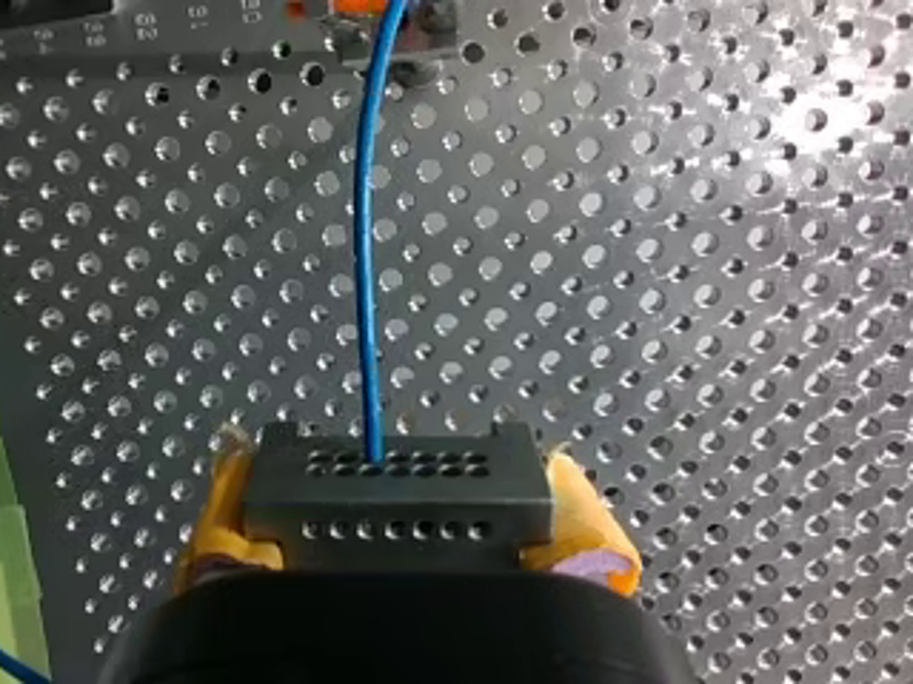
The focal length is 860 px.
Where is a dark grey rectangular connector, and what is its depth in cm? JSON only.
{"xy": [440, 508], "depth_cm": 11.3}
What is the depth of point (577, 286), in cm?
33.7
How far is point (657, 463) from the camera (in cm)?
35.0
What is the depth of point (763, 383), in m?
0.34
